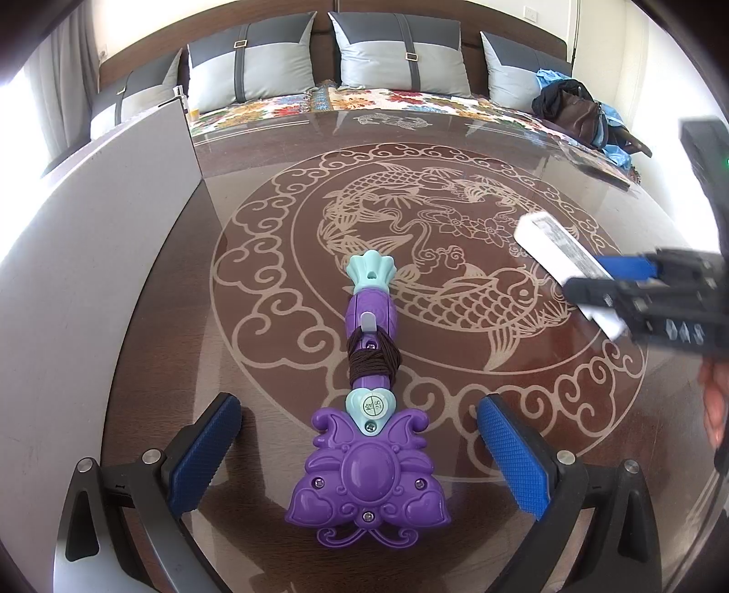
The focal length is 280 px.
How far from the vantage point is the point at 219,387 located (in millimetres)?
118

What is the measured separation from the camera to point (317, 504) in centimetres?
7.5

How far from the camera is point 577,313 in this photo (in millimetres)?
142

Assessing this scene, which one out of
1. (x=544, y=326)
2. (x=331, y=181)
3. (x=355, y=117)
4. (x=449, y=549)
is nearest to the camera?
(x=449, y=549)

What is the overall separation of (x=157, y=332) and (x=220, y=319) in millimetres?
44

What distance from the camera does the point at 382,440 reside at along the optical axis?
8.7 centimetres

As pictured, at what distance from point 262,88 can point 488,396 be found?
1195 mm

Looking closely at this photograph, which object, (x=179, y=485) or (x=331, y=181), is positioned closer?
(x=179, y=485)

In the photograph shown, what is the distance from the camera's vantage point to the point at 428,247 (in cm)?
17.2

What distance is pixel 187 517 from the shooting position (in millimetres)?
81

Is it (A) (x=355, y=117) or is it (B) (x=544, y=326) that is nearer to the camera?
(B) (x=544, y=326)

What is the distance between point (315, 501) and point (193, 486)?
0.129ft

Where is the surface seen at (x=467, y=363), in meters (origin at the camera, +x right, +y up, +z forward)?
(0.053, -0.022, 0.125)

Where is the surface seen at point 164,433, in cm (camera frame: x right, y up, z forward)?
(-9.2, -5.6, 10.3)

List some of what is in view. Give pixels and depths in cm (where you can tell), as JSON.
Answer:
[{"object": "purple toy wand", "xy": [369, 406], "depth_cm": 9.4}, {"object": "glass table", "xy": [570, 411]}]

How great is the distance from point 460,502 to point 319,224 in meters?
0.181

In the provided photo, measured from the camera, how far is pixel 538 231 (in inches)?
6.31

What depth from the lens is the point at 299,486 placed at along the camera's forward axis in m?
0.080
